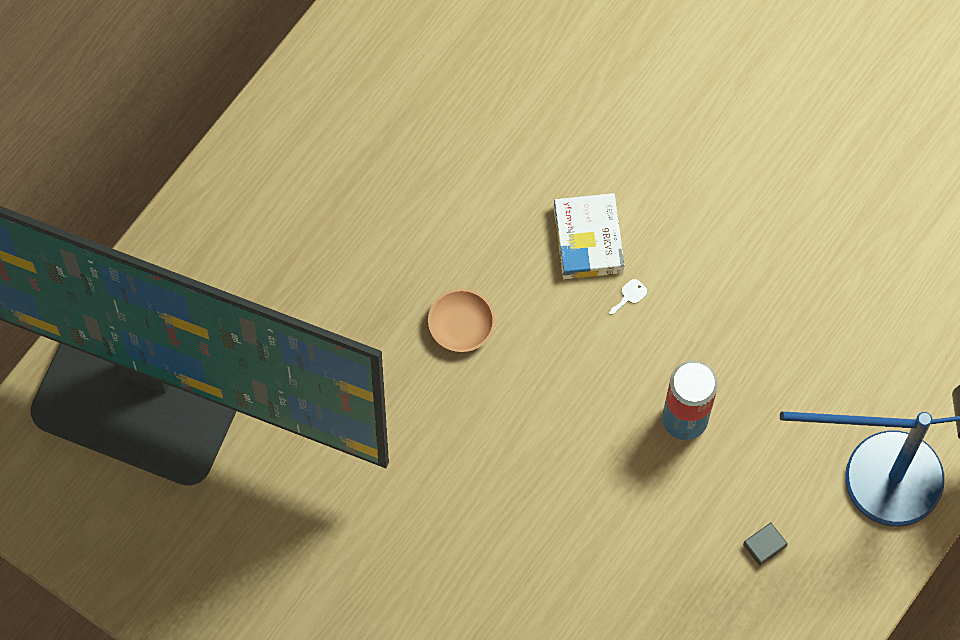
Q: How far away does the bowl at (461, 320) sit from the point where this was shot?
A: ~3.38 m.
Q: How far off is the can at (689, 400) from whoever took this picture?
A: ~3.22 m.
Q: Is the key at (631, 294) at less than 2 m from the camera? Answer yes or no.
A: No.
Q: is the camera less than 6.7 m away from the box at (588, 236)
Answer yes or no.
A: Yes.
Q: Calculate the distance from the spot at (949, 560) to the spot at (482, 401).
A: ~0.92 m.
